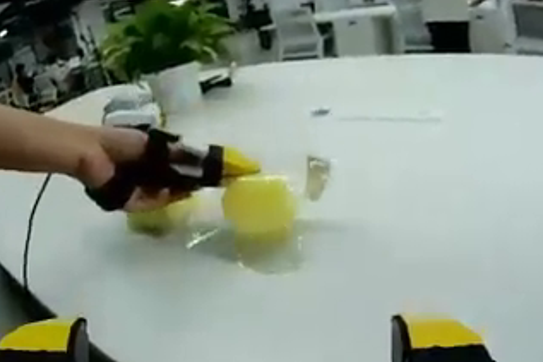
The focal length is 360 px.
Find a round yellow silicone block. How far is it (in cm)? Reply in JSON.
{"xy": [259, 203], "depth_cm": 37.4}
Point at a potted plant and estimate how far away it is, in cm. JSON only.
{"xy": [160, 47], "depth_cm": 90.7}
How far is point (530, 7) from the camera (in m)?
1.625
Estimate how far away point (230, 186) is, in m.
0.397
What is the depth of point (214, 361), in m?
0.256
